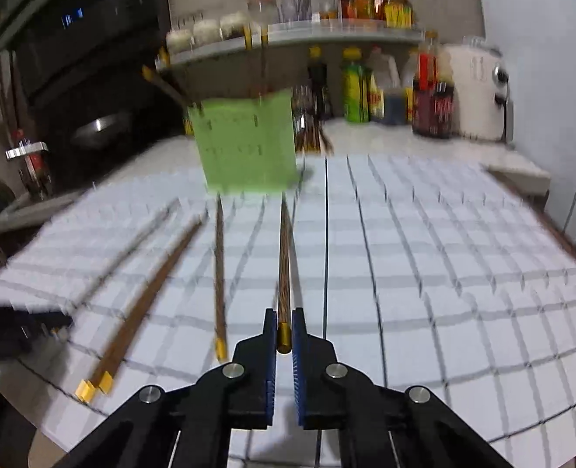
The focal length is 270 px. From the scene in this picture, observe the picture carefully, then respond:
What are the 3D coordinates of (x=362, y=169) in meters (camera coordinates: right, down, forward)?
(0.124, -0.108, 0.427)

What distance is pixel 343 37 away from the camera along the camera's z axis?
0.593 metres

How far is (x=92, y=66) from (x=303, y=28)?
0.819 metres

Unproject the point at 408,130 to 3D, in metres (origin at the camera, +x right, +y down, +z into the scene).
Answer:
(0.338, -0.296, 0.669)

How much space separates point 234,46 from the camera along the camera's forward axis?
1.996 ft

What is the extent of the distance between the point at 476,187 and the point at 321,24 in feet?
1.953

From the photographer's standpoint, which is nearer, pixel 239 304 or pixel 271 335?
pixel 271 335

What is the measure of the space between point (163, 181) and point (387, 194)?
41.0 centimetres

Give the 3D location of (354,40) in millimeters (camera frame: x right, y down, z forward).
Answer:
(196, -577, 631)

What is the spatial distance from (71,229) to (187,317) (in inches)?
14.34

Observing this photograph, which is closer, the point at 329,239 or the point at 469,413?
the point at 469,413

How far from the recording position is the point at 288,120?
35.5 centimetres

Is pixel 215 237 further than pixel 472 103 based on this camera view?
No

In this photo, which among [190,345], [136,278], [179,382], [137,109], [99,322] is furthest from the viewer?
[137,109]

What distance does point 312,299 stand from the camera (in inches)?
8.13

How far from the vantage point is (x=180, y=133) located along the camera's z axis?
89.0 centimetres

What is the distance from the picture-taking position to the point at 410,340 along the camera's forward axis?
16.1 centimetres

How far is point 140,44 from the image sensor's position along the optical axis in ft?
2.193

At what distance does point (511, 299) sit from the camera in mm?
169

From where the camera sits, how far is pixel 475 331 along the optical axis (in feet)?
0.503

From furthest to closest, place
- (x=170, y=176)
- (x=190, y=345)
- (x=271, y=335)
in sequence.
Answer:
(x=170, y=176)
(x=190, y=345)
(x=271, y=335)

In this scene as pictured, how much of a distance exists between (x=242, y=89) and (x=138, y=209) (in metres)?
0.604

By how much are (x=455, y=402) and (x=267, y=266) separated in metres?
0.192
